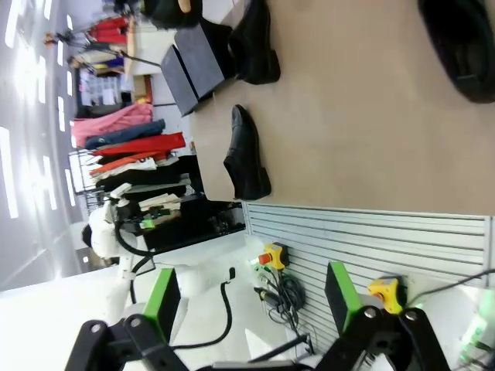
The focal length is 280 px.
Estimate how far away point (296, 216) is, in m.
0.917
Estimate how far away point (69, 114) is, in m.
5.058
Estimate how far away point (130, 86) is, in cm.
488.0
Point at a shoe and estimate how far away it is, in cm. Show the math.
Pixel: (243, 161)
Opposite edges: (232, 114), (253, 199)
Size in the image = sqrt((253 - 232)**2 + (199 - 114)**2) = 88 px
Physical size ~ 25.3 cm
Distance from the camera = focal length * physical size / size in the image = 280 * 25.3 / 88 = 80.5 cm
